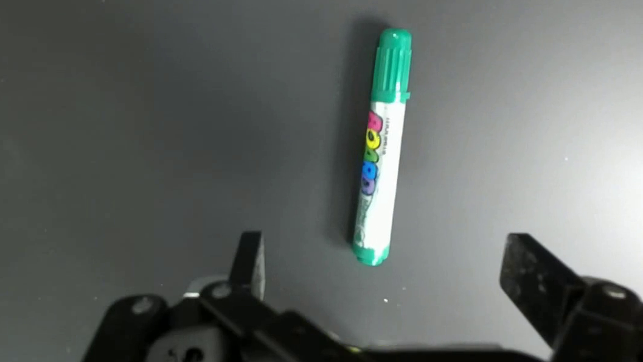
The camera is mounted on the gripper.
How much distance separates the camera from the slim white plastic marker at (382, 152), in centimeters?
Around 22.4 cm.
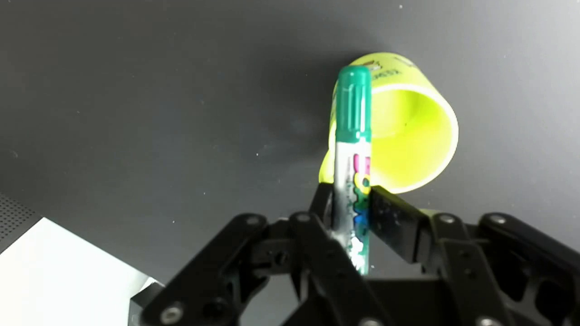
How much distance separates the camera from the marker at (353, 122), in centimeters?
Around 15.2 cm.
